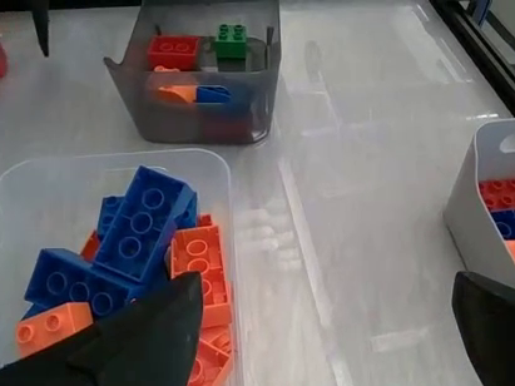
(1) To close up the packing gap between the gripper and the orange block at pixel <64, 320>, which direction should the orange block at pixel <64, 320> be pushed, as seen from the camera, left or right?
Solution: Right.
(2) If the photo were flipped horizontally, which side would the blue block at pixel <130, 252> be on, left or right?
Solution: Right.
